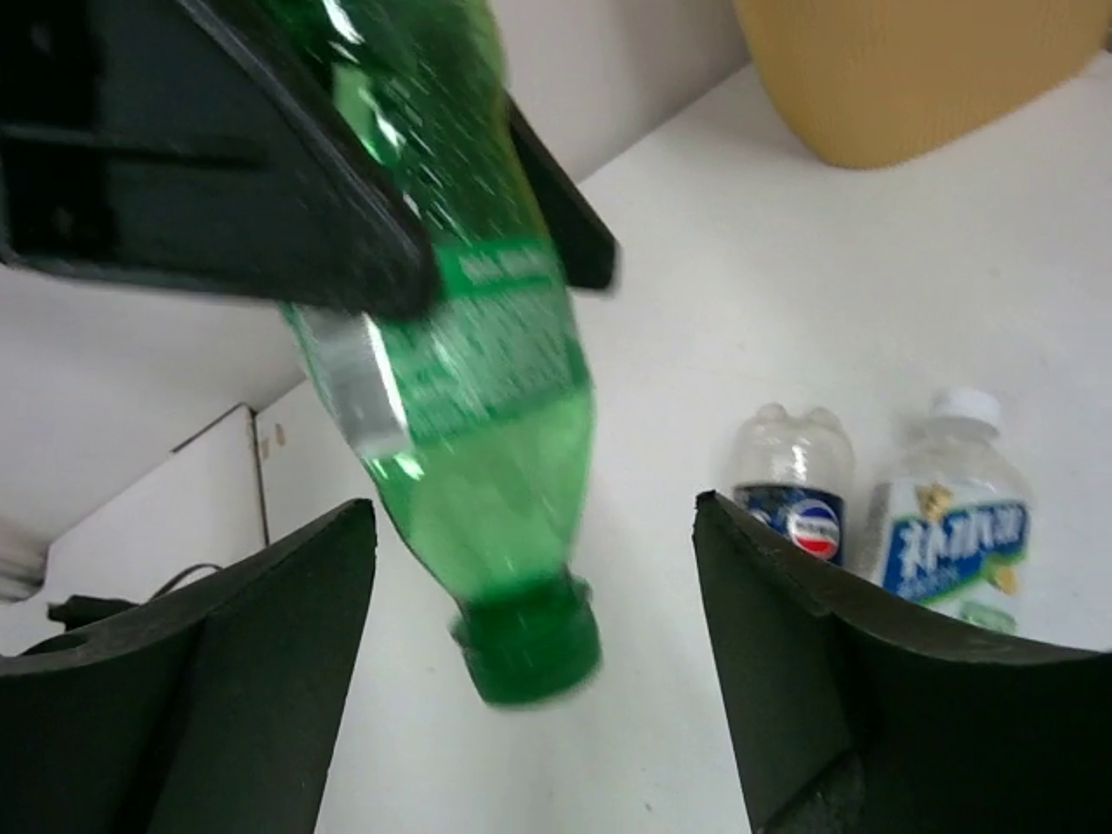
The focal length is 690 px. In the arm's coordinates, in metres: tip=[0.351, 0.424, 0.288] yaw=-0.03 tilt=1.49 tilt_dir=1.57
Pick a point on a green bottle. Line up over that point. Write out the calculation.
Green bottle: pixel (464, 407)
Where the gripper would land: (535, 510)
Error right in the image ≈ 0.003 m
Error up in the image ≈ 0.003 m
Image right, in the arm's axes = (cos(yaw), sin(yaw)) = (cos(-0.03), sin(-0.03)) = (1.000, -0.030)
Image up, in the arm's axes = (-sin(yaw), cos(yaw)) = (0.030, 1.000)
Move = error right × image right + error up × image up = 0.003 × (1.000, -0.030) + 0.003 × (0.030, 1.000) = (0.003, 0.003) m
Target = tip + move = (0.351, 0.424) + (0.003, 0.003) = (0.354, 0.427) m
Length of the move = √(0.003² + 0.003²) = 0.004 m
Lined up to begin with (within 0.02 m)? 0.004 < 0.02, so yes
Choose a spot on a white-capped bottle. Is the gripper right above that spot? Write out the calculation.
White-capped bottle: pixel (944, 548)
Where the gripper would land: (535, 510)
Error right in the image ≈ 0.098 m
Error up in the image ≈ 0.049 m (measured in the arm's xy plane; from this camera angle, the point appears below the landing spot)
Image right, in the arm's axes = (cos(yaw), sin(yaw)) = (cos(-0.03), sin(-0.03)) = (1.000, -0.030)
Image up, in the arm's axes = (-sin(yaw), cos(yaw)) = (0.030, 1.000)
Move = error right × image right + error up × image up = 0.098 × (1.000, -0.030) + 0.049 × (0.030, 1.000) = (0.099, 0.046) m
Target = tip + move = (0.351, 0.424) + (0.099, 0.046) = (0.450, 0.470) m
Length of the move = √(0.099² + 0.046²) = 0.109 m
Lined up (within 0.02 m)? 0.109 ≥ 0.02, so no
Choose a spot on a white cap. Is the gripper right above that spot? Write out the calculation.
White cap: pixel (966, 403)
Where the gripper would land: (535, 510)
Error right in the image ≈ 0.130 m
Error up in the image ≈ 0.123 m
Image right, in the arm's axes = (cos(yaw), sin(yaw)) = (cos(-0.03), sin(-0.03)) = (1.000, -0.030)
Image up, in the arm's axes = (-sin(yaw), cos(yaw)) = (0.030, 1.000)
Move = error right × image right + error up × image up = 0.130 × (1.000, -0.030) + 0.123 × (0.030, 1.000) = (0.134, 0.119) m
Target = tip + move = (0.351, 0.424) + (0.134, 0.119) = (0.485, 0.543) m
Length of the move = √(0.134² + 0.119²) = 0.179 m
Lined up (within 0.02 m)? 0.179 ≥ 0.02, so no
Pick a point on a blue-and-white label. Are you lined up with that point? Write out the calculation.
Blue-and-white label: pixel (808, 516)
Where the gripper would land: (535, 510)
Error right in the image ≈ 0.047 m
Error up in the image ≈ 0.081 m
Image right, in the arm's axes = (cos(yaw), sin(yaw)) = (cos(-0.03), sin(-0.03)) = (1.000, -0.030)
Image up, in the arm's axes = (-sin(yaw), cos(yaw)) = (0.030, 1.000)
Move = error right × image right + error up × image up = 0.047 × (1.000, -0.030) + 0.081 × (0.030, 1.000) = (0.049, 0.080) m
Target = tip + move = (0.351, 0.424) + (0.049, 0.080) = (0.400, 0.504) m
Length of the move = √(0.049² + 0.080²) = 0.094 m
Lined up (within 0.02 m)? 0.094 ≥ 0.02, so no
